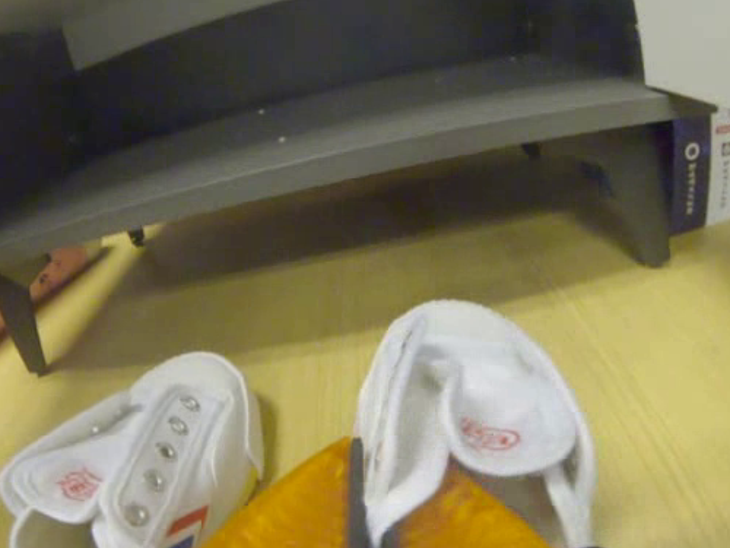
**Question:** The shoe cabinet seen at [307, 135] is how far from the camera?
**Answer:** roughly 27.1 cm

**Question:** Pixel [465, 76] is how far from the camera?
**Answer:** roughly 34.3 cm

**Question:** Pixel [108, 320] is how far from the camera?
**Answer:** roughly 35.0 cm

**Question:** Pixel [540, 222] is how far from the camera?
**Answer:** roughly 33.8 cm

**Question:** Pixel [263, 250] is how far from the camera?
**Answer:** roughly 39.3 cm

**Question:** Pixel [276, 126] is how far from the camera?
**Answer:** roughly 31.5 cm

